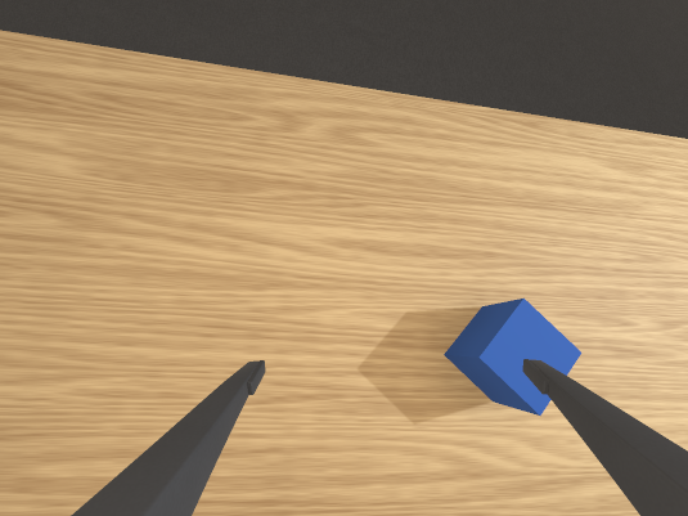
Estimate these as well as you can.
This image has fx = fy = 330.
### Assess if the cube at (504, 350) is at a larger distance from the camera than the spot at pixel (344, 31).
No

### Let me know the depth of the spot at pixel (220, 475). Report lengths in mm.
237

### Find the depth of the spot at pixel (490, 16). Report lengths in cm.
158.5

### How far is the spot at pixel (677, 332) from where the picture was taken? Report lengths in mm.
317

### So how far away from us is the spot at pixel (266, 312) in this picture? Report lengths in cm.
27.0

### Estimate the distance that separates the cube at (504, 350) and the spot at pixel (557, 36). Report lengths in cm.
199.8

